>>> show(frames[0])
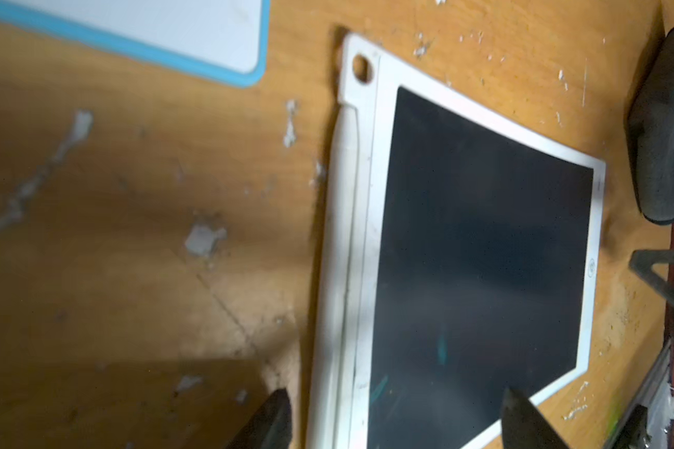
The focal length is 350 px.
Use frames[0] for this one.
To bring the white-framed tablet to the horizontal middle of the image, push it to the left.
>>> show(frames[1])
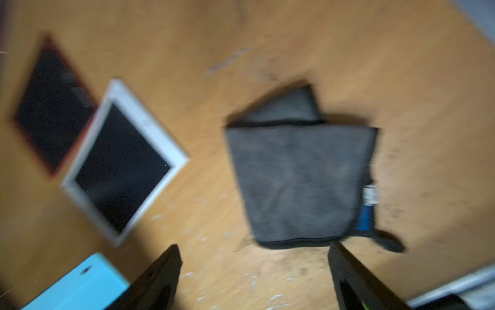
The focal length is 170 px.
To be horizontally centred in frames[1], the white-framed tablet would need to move right.
